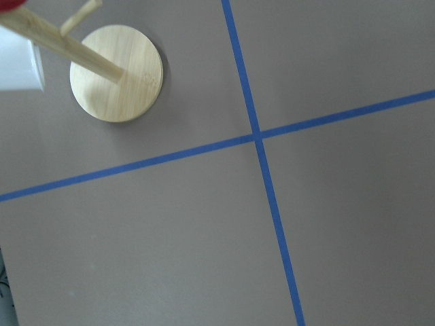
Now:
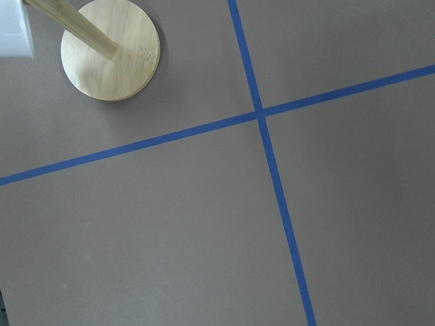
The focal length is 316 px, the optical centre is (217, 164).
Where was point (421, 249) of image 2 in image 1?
[411, 269]
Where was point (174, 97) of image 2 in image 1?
[176, 119]
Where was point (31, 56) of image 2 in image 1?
[41, 88]
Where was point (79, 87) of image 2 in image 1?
[86, 109]
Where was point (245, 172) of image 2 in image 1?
[242, 192]
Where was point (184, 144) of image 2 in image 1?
[185, 164]
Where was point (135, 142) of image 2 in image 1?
[139, 161]
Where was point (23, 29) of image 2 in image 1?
[34, 66]
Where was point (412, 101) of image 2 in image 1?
[405, 126]
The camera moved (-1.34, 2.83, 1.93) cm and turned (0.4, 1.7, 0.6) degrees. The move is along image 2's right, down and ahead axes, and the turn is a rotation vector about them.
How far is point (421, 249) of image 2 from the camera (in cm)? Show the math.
In image 1: (411, 269)
Lens distortion: small
Corrected for the turn = (411, 269) rotated by (-0.4, -1.7, -0.6) degrees = (400, 268)
Shift in x = 400 - 421 = -21 px
Pixels from centre = 400 - 217 = 183 px
Depth = (focal length × move right - pixels from centre × move ahead) / shift = (316 × (-1.34) - 183 × 1.93) / (-21) = (-423.44 - 353.19) / (-21) = -776.63 / (-21) = 37.0 cm
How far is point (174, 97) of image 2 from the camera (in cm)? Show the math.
In image 1: (176, 119)
Lens distortion: small
Corrected for the turn = (176, 119) rotated by (-0.4, -1.7, -0.6) degrees = (166, 122)
Shift in y = 122 - 97 = 25 px
Pixels from centre = 122 - 164 = -42 px
Depth = (focal length × move down - pixels from centre × move ahead) / shift = (316 × 2.83 - (-42) × 1.93) / 25 = (894.28 - (-81.06)) / 25 = 975.34 / 25 = 39.0 cm
